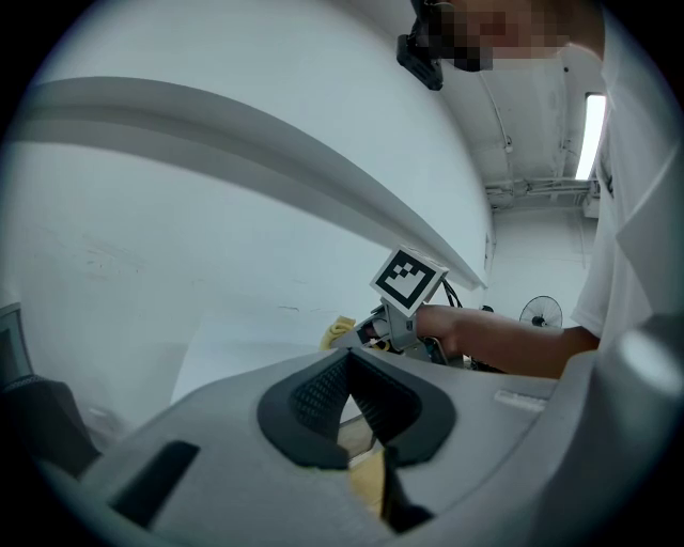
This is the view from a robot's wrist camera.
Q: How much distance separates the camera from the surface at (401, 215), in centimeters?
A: 75.3 centimeters
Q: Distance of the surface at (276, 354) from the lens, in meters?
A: 0.515 meters
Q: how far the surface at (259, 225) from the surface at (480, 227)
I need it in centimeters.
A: 234.8 centimeters
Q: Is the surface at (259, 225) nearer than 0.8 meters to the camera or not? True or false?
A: True
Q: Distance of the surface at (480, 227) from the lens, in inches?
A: 64.8 inches
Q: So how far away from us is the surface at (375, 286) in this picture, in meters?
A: 0.193 meters
